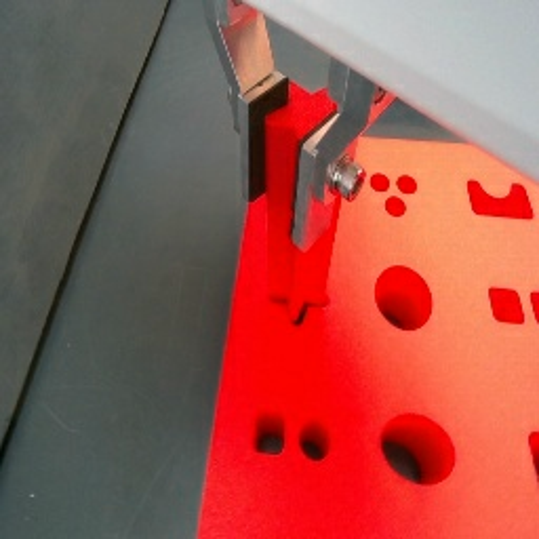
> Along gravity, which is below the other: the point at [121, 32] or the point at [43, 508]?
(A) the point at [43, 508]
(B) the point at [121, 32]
A
